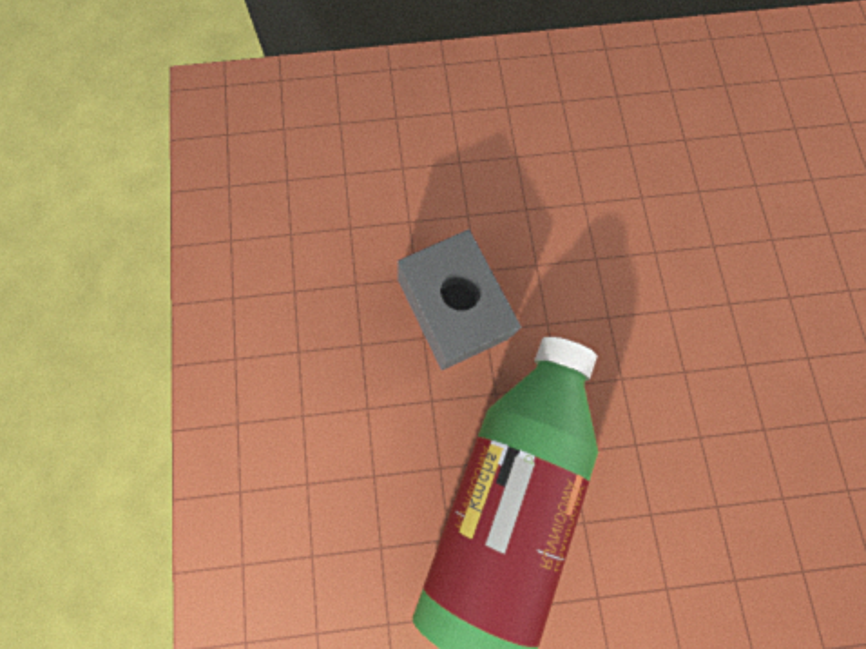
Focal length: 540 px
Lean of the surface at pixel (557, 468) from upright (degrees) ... 78
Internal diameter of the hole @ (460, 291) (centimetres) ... 2.2
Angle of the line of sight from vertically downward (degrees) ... 13
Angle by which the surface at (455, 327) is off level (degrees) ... 0
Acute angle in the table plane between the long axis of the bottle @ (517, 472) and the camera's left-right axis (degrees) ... 68
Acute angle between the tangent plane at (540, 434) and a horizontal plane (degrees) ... 12
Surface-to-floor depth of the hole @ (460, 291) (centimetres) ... 2.5
